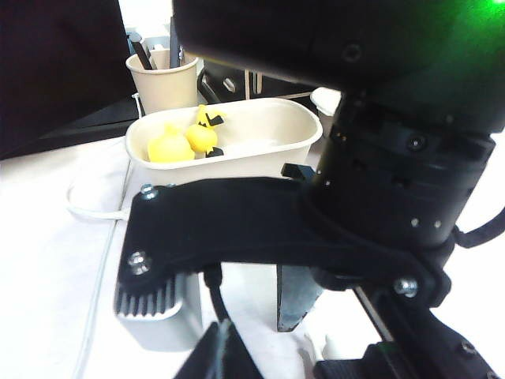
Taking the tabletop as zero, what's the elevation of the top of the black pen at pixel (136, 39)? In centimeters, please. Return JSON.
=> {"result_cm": 12.3}
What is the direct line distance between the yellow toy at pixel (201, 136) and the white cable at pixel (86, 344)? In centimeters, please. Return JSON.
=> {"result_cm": 20.5}
